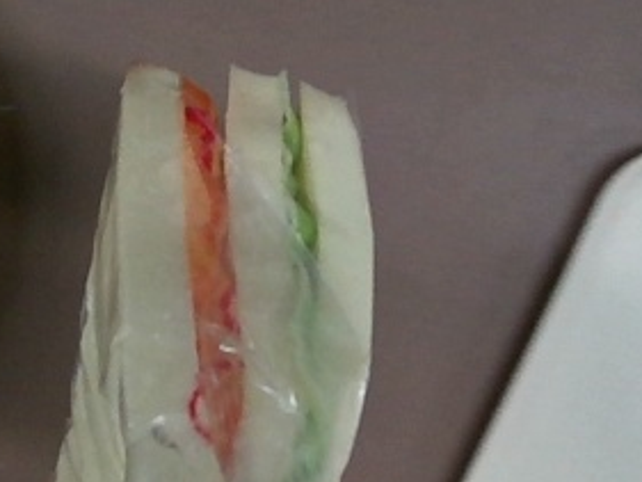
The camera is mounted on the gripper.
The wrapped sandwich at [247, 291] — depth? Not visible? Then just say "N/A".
~6.1 inches.
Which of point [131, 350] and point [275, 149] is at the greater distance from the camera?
Point [275, 149].
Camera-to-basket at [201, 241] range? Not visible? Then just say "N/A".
N/A
